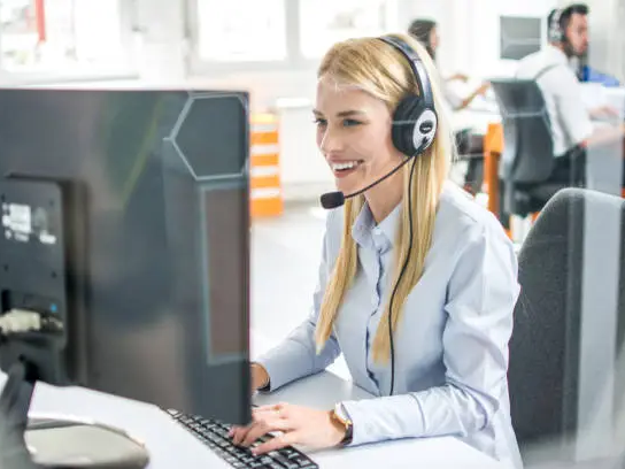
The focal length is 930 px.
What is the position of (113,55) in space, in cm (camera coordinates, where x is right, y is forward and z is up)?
(-66, 307, 59)

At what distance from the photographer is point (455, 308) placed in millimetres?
1209

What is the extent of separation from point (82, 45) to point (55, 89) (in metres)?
2.34

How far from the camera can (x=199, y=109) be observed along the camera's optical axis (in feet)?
2.51

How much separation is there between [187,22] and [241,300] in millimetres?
2923

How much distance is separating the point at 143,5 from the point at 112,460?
2748mm

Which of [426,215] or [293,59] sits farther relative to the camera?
[293,59]

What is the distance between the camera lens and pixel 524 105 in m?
3.60

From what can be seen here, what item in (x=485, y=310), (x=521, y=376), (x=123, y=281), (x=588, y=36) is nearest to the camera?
(x=123, y=281)

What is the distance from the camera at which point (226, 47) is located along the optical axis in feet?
11.8

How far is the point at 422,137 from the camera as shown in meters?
1.31

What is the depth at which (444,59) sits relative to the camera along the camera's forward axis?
12.2 ft

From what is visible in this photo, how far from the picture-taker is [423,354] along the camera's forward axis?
126 cm

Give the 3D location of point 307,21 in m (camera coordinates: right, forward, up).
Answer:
(-0.02, 3.73, 0.86)

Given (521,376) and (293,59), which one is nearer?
(521,376)

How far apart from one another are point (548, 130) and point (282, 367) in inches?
98.3

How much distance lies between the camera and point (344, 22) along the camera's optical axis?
12.3 ft

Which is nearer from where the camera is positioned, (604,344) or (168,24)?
(604,344)

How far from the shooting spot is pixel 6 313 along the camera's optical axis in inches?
36.9

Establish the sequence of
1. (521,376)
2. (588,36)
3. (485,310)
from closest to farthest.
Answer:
(485,310) < (521,376) < (588,36)

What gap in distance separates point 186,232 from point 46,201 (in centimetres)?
17

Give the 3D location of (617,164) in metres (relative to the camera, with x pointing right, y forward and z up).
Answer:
(1.11, 3.37, 0.25)

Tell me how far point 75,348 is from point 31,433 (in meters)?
0.20
